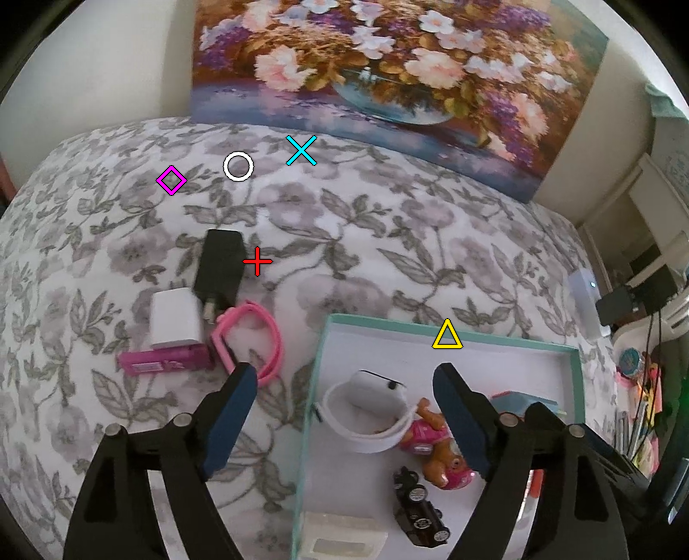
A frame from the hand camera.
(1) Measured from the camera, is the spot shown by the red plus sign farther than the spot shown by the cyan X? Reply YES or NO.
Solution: NO
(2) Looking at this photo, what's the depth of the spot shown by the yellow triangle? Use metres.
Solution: 0.197
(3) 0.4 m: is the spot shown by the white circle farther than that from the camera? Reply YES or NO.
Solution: NO
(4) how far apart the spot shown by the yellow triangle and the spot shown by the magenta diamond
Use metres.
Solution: 0.347
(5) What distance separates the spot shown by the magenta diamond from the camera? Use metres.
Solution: 0.253
